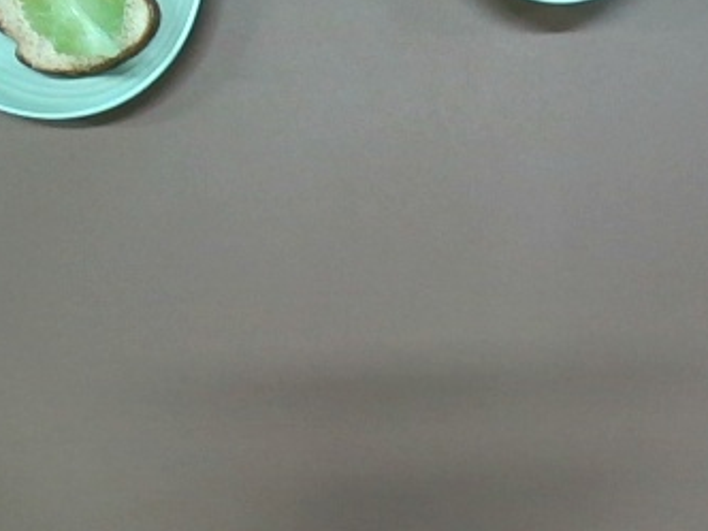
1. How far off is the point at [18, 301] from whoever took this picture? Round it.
0.60 meters
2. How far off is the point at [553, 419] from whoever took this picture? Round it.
0.56 meters
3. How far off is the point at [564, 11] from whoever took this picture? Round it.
0.54 meters
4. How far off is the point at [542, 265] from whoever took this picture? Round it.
0.55 meters
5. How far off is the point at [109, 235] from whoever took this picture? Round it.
0.59 meters
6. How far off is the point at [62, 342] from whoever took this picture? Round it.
0.60 meters
